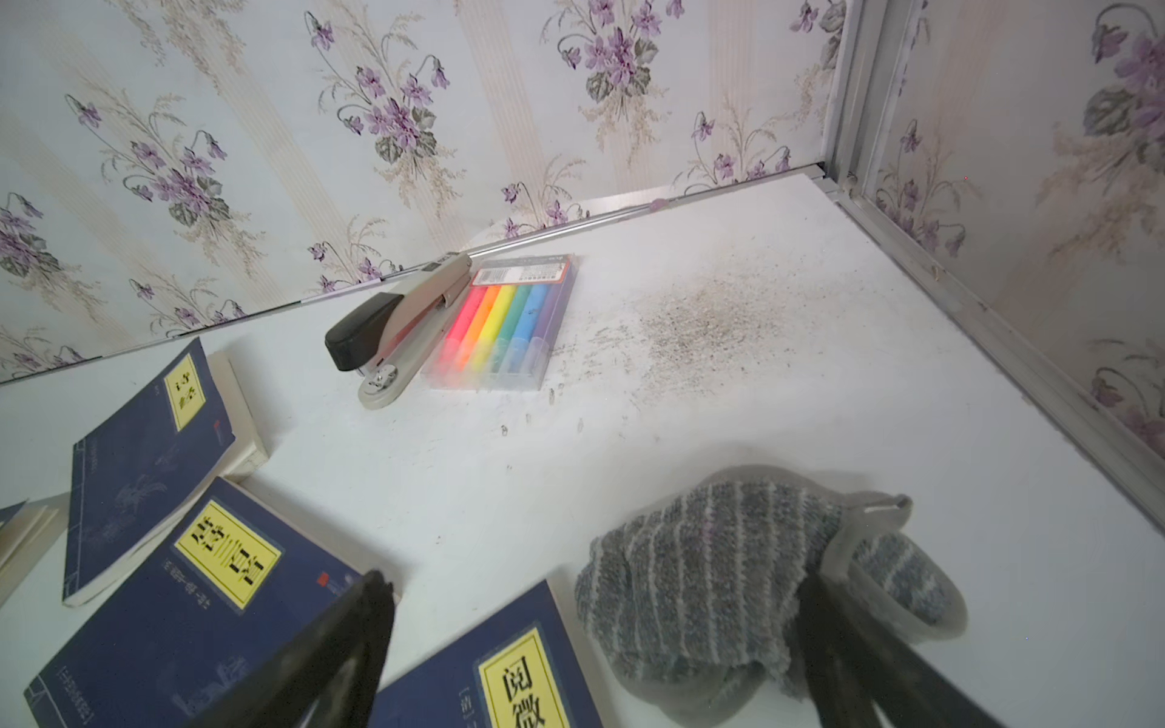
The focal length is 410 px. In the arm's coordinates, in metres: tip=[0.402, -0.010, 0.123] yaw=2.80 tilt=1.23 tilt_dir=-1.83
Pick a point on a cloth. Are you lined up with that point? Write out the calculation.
Cloth: at (693, 586)
Spot straight below the gripper: (638, 677)
Error right in the picture ≈ 0.028 m
Error up in the picture ≈ 0.023 m
Picture right, in the arm's axes = (cos(yaw), sin(yaw)) = (cos(2.80), sin(2.80)) = (-0.942, 0.335)
Picture up, in the arm's axes = (-sin(yaw), cos(yaw)) = (-0.335, -0.942)
Move = error right · picture right + error up · picture up = 0.028 · (-0.942, 0.335) + 0.023 · (-0.335, -0.942) = (-0.034, -0.012) m
New position = tip + move = (0.402, -0.010) + (-0.034, -0.012) = (0.368, -0.022) m
Distance to move = √((-0.034)² + (-0.012)²) = 0.036 m
Lined up (within 0.02 m)? 0.036 ≥ 0.02, so no
